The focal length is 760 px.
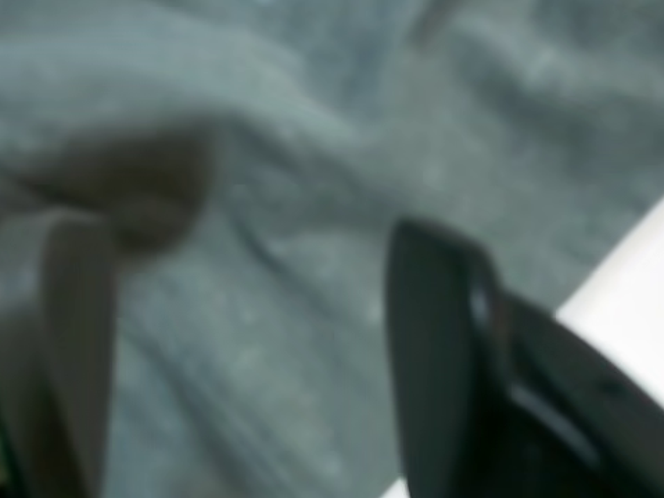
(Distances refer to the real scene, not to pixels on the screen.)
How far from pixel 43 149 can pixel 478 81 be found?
92 millimetres

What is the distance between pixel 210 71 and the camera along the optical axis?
155 mm

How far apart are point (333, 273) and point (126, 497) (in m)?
0.063

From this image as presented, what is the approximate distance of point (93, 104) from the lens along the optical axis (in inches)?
5.76

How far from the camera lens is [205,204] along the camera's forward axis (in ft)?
0.509

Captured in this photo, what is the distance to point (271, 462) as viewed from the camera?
0.505 feet

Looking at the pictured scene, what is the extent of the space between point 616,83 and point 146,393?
4.77 inches

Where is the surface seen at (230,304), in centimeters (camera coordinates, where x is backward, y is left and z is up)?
(-15.5, 2.1, -1.2)

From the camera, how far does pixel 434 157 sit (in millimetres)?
169

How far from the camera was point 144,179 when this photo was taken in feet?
0.497

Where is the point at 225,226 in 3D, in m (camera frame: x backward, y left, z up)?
(-0.156, 0.022, 0.004)

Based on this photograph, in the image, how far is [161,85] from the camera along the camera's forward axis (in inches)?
5.93

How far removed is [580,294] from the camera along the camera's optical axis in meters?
0.176

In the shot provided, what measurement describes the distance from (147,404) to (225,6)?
0.083 meters

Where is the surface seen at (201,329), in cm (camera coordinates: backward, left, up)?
(-15.3, 2.7, -1.7)

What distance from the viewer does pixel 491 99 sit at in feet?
0.566

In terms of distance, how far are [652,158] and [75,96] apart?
0.125 metres
